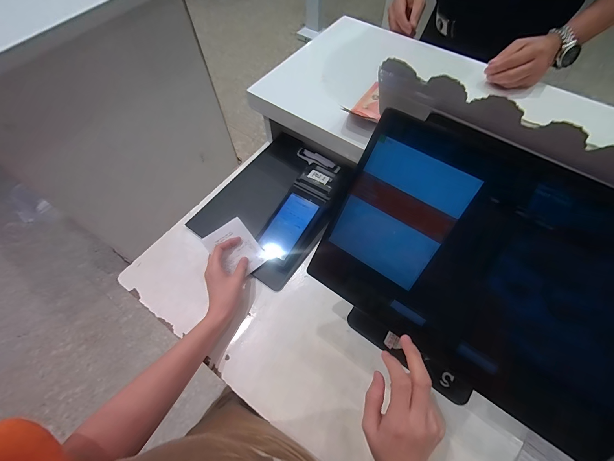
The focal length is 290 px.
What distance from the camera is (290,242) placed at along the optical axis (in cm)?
53.6

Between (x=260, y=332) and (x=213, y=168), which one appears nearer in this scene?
(x=260, y=332)

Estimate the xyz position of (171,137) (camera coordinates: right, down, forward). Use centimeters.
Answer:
(-69.2, -47.4, 147.8)

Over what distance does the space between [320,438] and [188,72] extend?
1.39m

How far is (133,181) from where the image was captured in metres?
1.46

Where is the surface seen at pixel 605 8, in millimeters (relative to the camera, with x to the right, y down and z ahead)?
(522, -388, 506)

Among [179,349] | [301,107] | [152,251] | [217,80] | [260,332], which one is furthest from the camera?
[217,80]

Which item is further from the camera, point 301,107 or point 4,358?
point 4,358

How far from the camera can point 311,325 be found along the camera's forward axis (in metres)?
0.49

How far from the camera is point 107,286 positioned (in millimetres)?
1314

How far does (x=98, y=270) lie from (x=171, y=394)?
4.088 ft

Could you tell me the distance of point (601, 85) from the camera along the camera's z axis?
75.83 inches

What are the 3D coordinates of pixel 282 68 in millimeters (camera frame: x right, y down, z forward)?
(-50, -331, 594)

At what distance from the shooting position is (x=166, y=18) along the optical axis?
3.161 feet

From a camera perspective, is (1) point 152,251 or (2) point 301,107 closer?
(1) point 152,251

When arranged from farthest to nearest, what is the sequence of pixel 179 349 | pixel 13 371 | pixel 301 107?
pixel 13 371, pixel 301 107, pixel 179 349

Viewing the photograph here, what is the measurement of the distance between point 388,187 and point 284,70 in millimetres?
405

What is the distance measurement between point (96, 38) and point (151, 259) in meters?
0.70

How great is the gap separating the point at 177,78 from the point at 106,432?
1.31 metres

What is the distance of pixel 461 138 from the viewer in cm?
31.5

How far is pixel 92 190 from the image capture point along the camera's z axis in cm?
130.7

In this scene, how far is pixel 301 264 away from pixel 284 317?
0.10m

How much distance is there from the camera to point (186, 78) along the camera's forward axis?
1271mm
